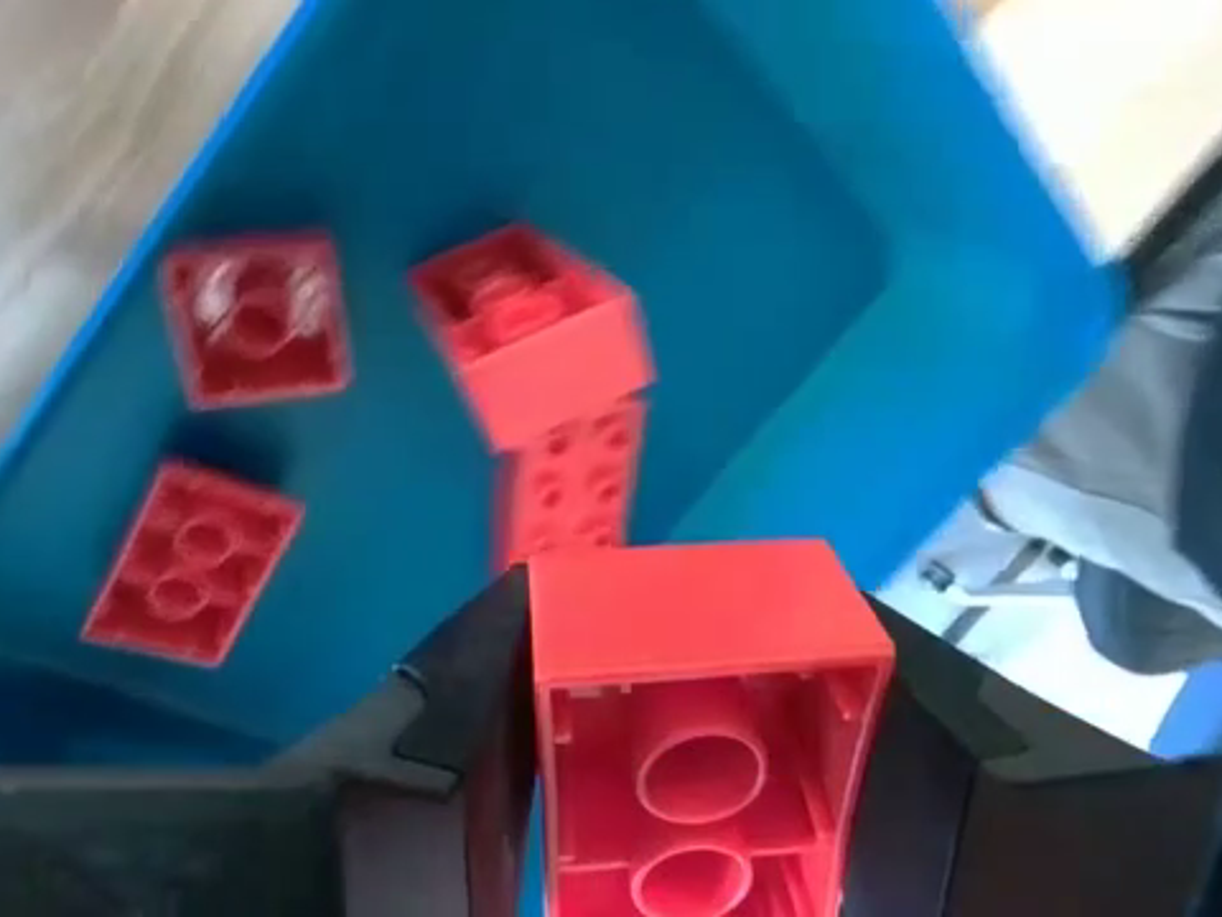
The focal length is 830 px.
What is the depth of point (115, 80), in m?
0.164
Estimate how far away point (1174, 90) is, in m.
0.260
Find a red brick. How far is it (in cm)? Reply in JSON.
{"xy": [686, 620], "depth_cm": 7.9}
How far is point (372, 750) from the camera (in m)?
0.060
